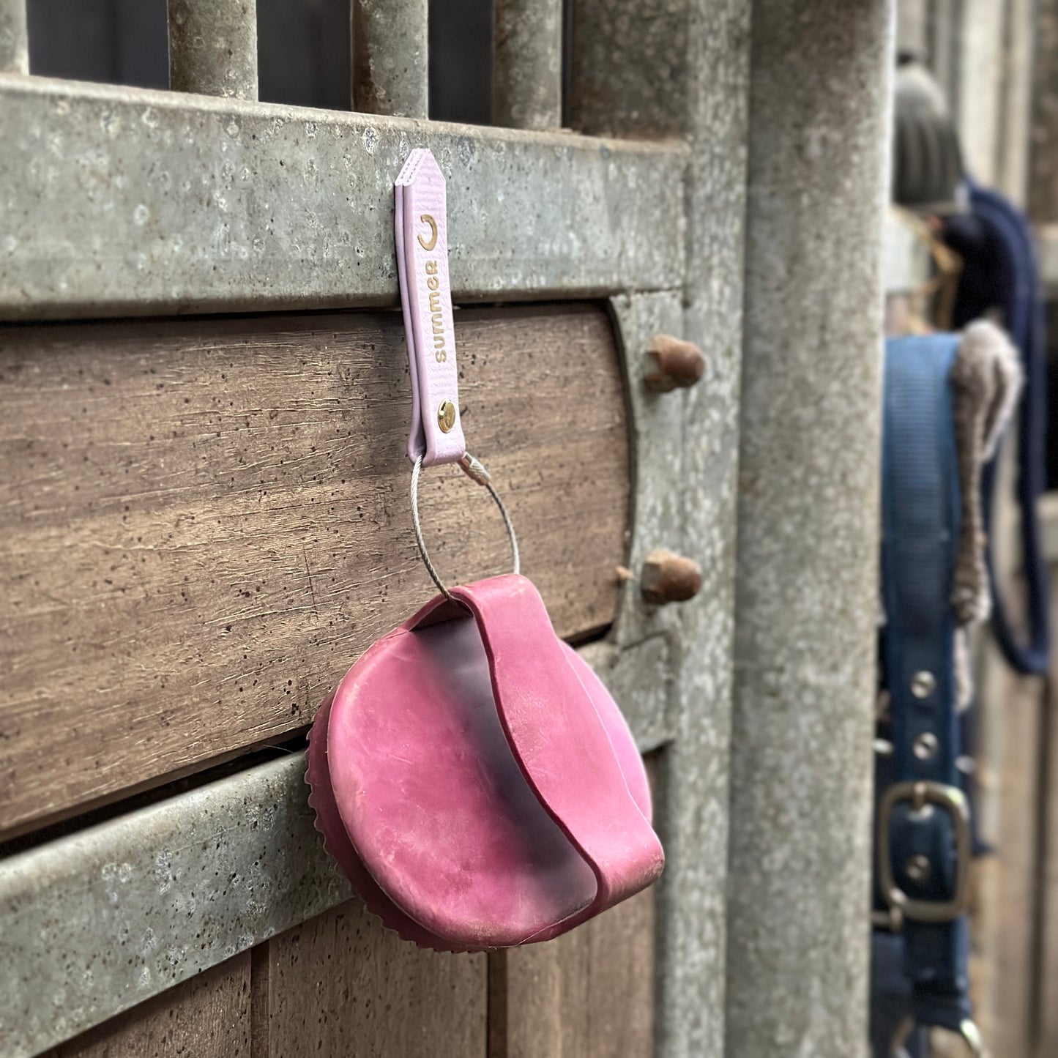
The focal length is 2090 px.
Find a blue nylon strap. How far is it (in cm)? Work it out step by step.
Location: (925, 657)
Opposite edges: (914, 340), (930, 1022)
Size in pixels = sqrt((930 - 914)^2 + (1022 - 340)^2) = 682 px
True size ≈ 35.0 cm
Depth = focal length * true size / size in pixels = 2090 * 35.0 / 682 = 107.3 cm
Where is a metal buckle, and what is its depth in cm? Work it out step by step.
Location: (962, 850)
Opposite edges: (922, 781), (930, 922)
Size in pixels = sqrt((930 - 922)^2 + (922 - 781)^2) = 141 px
True size ≈ 7.3 cm
Depth = focal length * true size / size in pixels = 2090 * 7.3 / 141 = 108.2 cm
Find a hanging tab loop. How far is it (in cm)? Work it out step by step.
Location: (427, 312)
Opposite edges: (417, 150), (436, 465)
Size in pixels = sqrt((436 - 417)^2 + (465 - 150)^2) = 316 px
True size ≈ 10.0 cm
Depth = focal length * true size / size in pixels = 2090 * 10.0 / 316 = 66.1 cm
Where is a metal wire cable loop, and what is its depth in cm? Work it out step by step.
Location: (480, 479)
Opposite edges: (447, 598), (466, 456)
Size in pixels = sqrt((466 - 447)^2 + (598 - 456)^2) = 143 px
True size ≈ 4.7 cm
Depth = focal length * true size / size in pixels = 2090 * 4.7 / 143 = 68.7 cm
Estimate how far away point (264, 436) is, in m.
0.640
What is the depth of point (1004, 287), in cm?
136.8
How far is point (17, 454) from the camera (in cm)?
57.6
